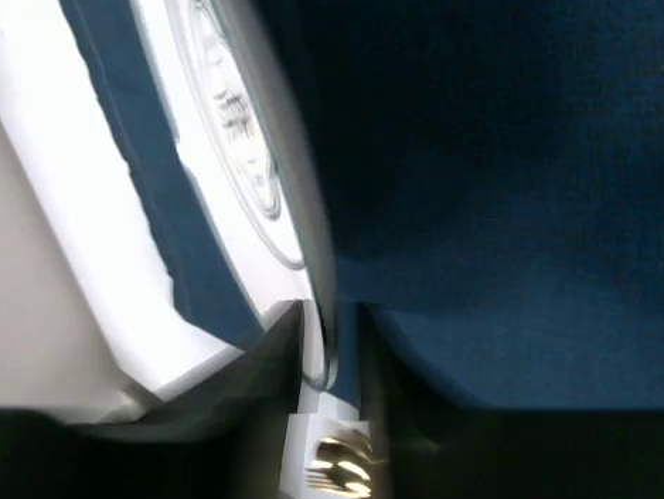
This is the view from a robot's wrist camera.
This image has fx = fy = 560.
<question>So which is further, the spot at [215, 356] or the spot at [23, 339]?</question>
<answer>Probably the spot at [23, 339].</answer>
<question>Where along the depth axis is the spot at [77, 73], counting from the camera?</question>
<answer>405 millimeters or so.</answer>
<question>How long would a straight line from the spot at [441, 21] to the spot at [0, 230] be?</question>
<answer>Approximately 670 millimeters.</answer>
